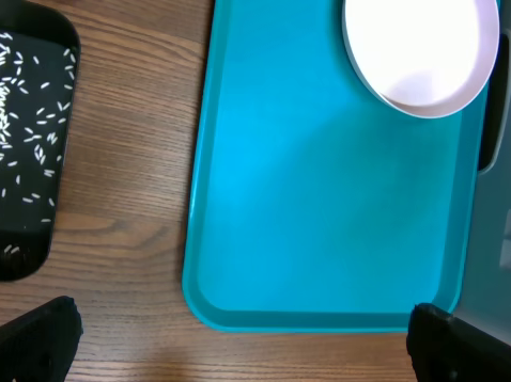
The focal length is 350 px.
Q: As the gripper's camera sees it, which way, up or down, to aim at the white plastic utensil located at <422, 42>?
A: Up.
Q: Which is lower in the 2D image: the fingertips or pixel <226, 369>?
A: Pixel <226, 369>.
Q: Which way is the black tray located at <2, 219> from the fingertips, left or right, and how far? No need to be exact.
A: 7 inches to the left.
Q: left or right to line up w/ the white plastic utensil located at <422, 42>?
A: Right.
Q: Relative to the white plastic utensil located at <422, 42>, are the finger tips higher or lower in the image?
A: Lower.
